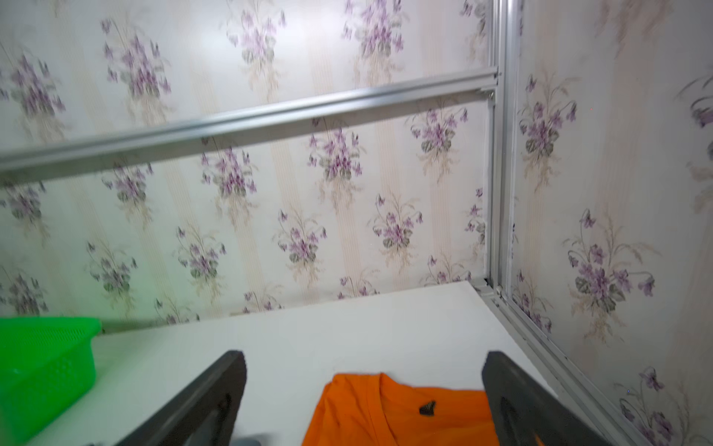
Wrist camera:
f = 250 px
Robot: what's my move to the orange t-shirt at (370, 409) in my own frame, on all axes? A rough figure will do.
0 inches right, 10 inches down and 5 inches forward

